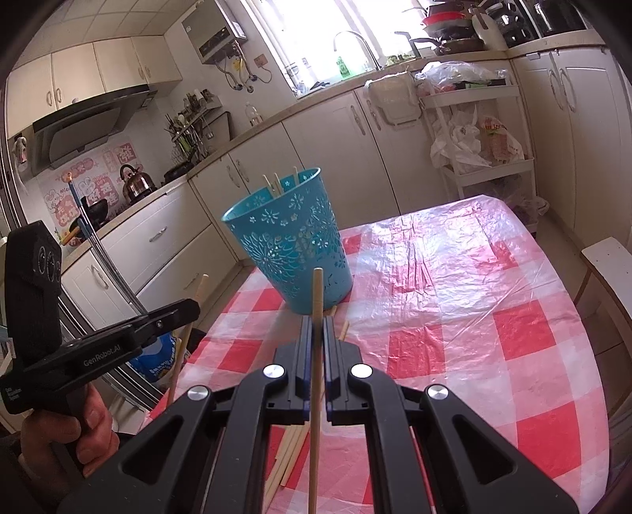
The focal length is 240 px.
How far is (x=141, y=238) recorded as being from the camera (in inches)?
40.44

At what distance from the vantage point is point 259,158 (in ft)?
3.777

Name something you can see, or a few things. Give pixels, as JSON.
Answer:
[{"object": "white stool", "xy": [610, 261]}]

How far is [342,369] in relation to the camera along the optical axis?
0.084 meters

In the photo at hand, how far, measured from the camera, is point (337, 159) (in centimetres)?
105.2

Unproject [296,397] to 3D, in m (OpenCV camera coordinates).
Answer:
(-0.007, 0.044, 0.072)

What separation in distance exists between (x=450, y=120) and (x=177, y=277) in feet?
4.830

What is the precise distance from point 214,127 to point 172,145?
0.459 meters

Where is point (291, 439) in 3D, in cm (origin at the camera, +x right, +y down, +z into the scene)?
(-2.3, 15.4, 17.3)

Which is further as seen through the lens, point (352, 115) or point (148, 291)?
point (148, 291)

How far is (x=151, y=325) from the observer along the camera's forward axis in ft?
0.436

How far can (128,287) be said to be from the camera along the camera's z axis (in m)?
0.703

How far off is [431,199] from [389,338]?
98.4 centimetres

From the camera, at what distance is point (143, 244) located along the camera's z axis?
3.411 feet

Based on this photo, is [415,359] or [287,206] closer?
[415,359]

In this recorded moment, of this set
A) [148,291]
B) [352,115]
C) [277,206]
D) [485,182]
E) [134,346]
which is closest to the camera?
[134,346]

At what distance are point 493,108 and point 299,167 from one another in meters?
0.954

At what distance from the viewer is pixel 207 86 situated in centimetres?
137.8
